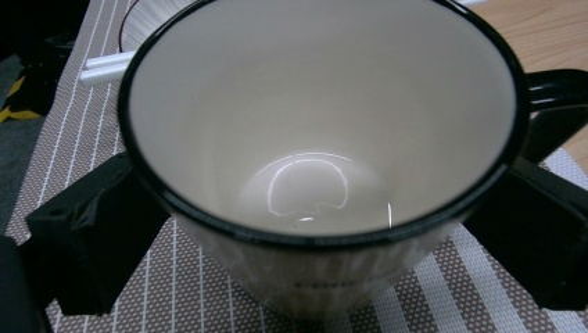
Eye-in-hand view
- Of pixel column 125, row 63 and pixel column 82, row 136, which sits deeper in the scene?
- Pixel column 82, row 136 is farther.
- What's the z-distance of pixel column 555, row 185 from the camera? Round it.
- Roughly 0.06 metres.
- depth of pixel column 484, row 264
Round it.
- Its depth is about 0.13 metres.
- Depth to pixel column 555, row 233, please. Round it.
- About 0.06 metres.
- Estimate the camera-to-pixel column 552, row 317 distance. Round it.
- Close to 0.12 metres.
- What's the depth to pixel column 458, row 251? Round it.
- Pixel column 458, row 251 sits about 0.14 metres away.
